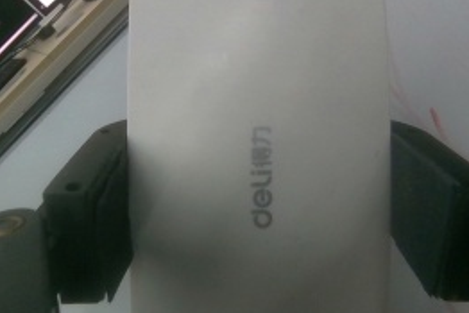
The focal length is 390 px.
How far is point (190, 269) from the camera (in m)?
0.086
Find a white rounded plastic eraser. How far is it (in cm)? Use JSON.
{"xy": [258, 118], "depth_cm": 8.8}
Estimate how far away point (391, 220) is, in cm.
9.0
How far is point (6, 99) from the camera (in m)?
1.170
